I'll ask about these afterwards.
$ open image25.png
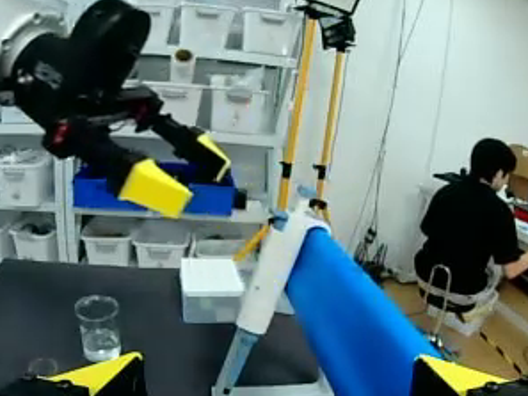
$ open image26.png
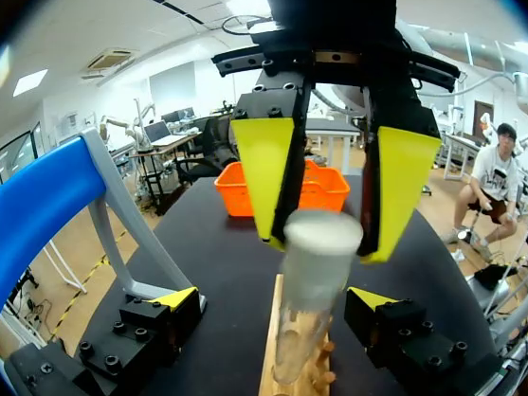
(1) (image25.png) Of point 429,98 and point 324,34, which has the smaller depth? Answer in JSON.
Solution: {"answer": "point 324,34"}
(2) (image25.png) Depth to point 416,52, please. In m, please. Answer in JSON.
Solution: {"answer_m": 2.47}
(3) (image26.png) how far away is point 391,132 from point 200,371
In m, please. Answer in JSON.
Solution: {"answer_m": 0.29}
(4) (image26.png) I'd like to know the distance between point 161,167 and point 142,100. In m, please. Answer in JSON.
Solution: {"answer_m": 4.28}
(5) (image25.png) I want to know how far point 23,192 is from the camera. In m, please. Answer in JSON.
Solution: {"answer_m": 1.66}
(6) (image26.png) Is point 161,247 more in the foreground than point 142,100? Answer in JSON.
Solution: {"answer": true}
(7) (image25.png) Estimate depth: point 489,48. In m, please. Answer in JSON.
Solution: {"answer_m": 2.56}
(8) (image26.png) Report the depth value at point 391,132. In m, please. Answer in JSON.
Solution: {"answer_m": 0.07}
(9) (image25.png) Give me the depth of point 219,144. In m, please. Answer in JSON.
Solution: {"answer_m": 2.42}
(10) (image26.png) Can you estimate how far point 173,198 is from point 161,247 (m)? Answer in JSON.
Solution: {"answer_m": 2.31}
